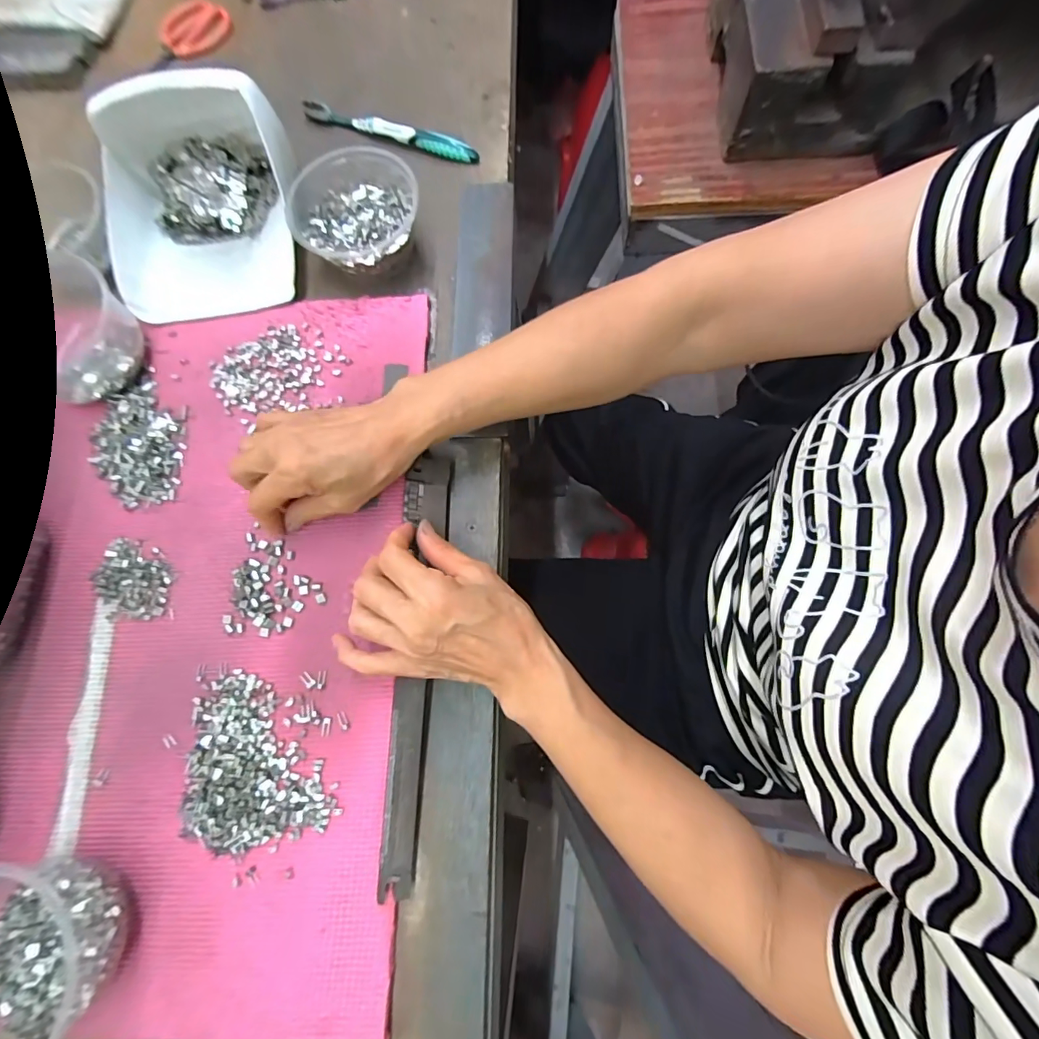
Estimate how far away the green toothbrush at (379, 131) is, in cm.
44.8
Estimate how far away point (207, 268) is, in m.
0.351
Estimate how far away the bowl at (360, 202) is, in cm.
40.0
